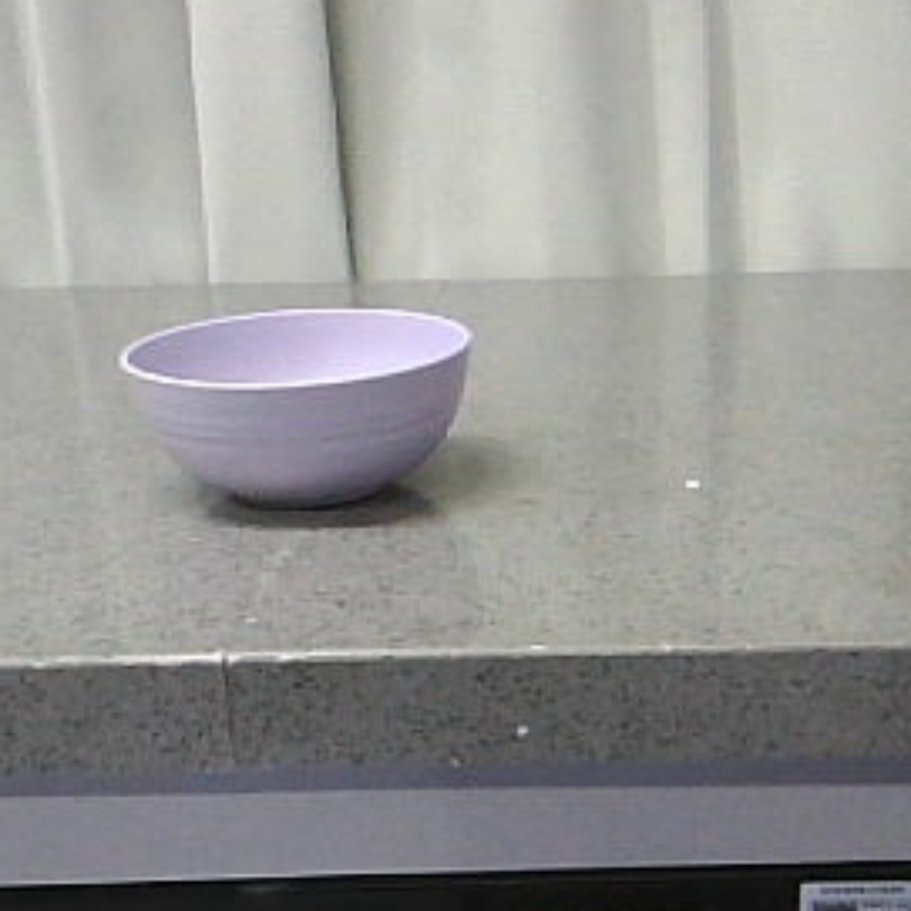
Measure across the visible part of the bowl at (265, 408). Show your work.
Physical size ≈ 11.3 cm
Opposite edges: (142, 408), (455, 408)
Size in the image = 455 − 142 = 313 px
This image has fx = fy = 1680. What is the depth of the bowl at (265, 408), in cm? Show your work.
Distance = focal length × physical size / size in the image = 1680 × 11.3 / 313 = 60.7 cm
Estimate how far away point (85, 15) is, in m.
1.051
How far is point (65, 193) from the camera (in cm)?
109.2
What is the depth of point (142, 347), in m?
0.660
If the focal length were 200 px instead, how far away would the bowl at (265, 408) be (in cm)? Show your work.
Distance = focal length × physical size / size in the image = 200 × 11.3 / 313 = 7.2 cm
